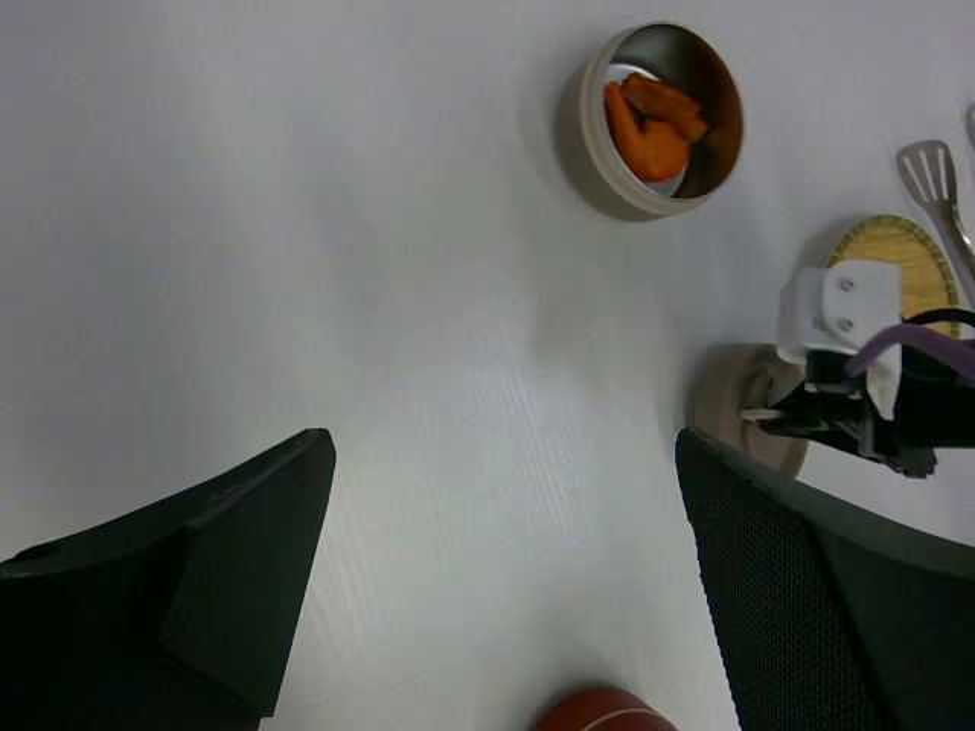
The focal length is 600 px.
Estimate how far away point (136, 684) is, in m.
0.073
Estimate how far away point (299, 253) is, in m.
0.326
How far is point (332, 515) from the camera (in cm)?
33.4
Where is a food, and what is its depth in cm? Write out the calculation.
Location: (655, 118)
Opposite edges: (635, 74), (677, 172)
Size in pixels = sqrt((677 - 635)^2 + (172 - 74)^2) = 107 px
Actual size ≈ 6.7 cm
Distance from the camera = focal length * actual size / size in pixels = 600 * 6.7 / 107 = 37.6 cm
